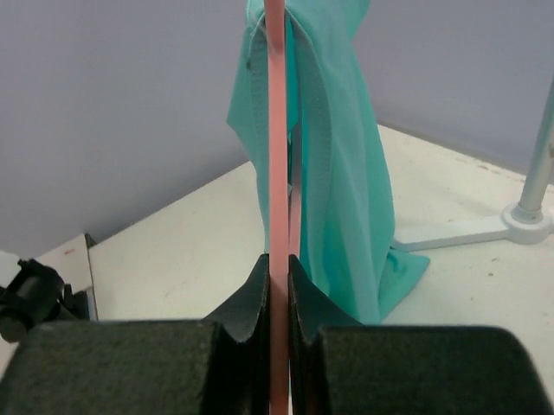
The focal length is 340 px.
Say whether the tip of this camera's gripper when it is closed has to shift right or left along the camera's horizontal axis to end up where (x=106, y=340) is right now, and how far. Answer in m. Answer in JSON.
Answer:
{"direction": "left", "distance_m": 0.016}

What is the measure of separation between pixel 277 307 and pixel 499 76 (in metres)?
0.626

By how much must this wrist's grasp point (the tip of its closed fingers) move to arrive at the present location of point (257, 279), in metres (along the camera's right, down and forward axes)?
(-0.007, 0.004, -0.036)

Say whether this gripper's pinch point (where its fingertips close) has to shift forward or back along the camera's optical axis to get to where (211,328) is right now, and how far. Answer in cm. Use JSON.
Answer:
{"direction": "back", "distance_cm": 11.4}

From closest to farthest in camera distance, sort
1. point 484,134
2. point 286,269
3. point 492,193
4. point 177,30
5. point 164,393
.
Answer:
point 164,393 → point 286,269 → point 492,193 → point 484,134 → point 177,30

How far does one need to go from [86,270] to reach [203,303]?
0.293 metres

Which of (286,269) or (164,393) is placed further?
(286,269)

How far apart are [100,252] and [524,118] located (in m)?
0.829

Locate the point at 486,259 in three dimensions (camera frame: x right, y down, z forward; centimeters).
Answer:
(27.6, 6.4, 45.9)

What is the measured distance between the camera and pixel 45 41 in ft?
1.922

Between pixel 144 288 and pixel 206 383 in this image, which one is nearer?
pixel 206 383

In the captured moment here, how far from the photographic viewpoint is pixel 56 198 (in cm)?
70.4

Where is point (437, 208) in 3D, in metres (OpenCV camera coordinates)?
(0.251, -0.007, 0.555)

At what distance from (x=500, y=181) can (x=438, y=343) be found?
25.25 inches

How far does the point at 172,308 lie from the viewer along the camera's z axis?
0.539m

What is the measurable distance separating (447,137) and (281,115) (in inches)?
26.62

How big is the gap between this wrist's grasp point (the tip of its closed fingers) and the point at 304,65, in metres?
0.084

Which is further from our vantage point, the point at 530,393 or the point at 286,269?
the point at 286,269

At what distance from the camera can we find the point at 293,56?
147 millimetres

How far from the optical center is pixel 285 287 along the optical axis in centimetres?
11.5

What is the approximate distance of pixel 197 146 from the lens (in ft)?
2.655

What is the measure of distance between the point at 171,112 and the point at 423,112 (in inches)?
21.62

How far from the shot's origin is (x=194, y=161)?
82.1cm

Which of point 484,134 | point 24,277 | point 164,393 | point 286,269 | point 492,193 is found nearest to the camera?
point 164,393

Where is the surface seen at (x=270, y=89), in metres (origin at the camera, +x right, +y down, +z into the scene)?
(-0.005, -0.048, 0.132)

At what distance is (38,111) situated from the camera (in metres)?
0.624

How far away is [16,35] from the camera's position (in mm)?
565
